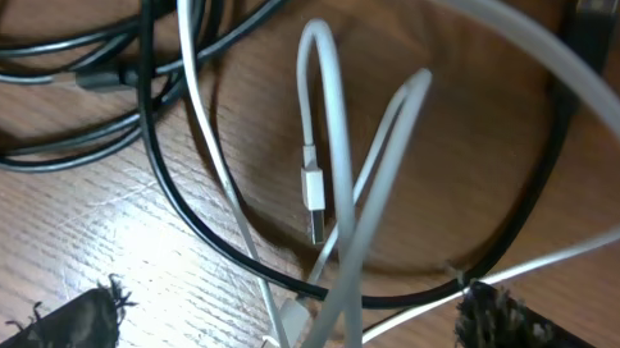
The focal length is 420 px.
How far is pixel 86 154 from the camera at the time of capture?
0.480ft

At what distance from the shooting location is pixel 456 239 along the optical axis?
15.6cm

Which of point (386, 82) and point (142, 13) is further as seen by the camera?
point (386, 82)

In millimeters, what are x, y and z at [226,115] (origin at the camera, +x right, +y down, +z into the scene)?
(-30, -21, 148)

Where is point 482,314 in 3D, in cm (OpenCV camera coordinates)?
(3.5, 2.9, 8.8)

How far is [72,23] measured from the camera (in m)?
0.142

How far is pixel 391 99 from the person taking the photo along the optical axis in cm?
14.8

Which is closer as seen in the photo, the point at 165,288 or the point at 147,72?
the point at 147,72

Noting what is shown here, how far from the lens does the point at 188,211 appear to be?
0.463 feet

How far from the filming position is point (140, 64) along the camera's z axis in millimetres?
128

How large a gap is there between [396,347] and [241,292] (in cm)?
6.3

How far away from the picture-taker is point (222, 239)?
148mm

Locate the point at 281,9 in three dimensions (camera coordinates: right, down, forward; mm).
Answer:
(-10, -57, 143)

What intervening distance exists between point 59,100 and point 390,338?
153mm

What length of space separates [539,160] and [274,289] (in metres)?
0.106

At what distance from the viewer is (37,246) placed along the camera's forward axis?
15.4 cm

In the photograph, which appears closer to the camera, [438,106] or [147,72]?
[147,72]

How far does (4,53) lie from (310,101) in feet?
0.360

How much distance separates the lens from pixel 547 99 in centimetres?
14.9

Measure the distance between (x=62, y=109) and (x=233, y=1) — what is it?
74 millimetres

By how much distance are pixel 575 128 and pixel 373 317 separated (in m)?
0.098
